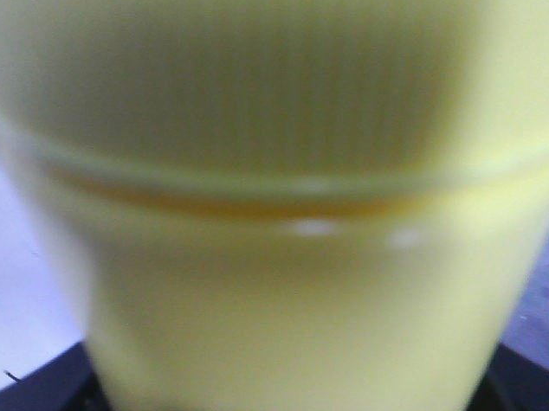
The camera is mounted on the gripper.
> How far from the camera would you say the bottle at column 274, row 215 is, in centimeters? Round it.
9 cm
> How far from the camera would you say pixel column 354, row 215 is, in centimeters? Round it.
10 cm
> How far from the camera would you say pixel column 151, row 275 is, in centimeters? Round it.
6 cm
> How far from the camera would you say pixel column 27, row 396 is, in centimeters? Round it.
6 cm
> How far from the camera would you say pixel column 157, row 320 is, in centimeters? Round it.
6 cm
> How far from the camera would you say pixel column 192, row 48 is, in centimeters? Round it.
15 cm
